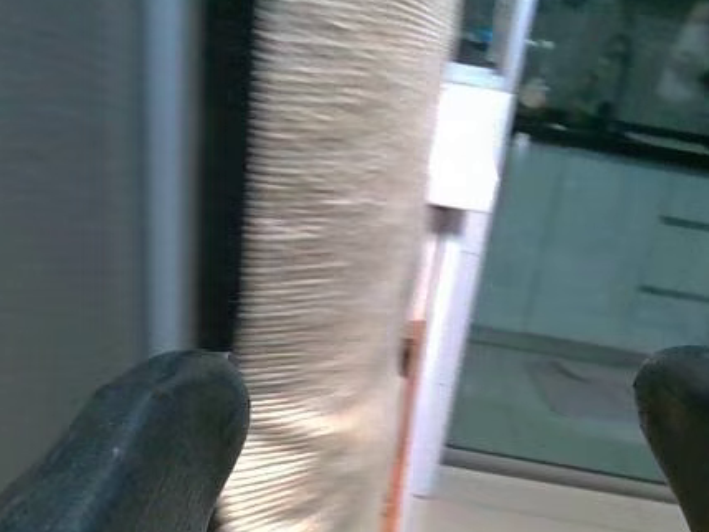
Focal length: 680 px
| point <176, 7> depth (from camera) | 122 millimetres |
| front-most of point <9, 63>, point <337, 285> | Point <9, 63> |
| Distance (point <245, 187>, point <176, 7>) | 33 millimetres |
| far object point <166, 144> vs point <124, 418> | Point <166, 144> |
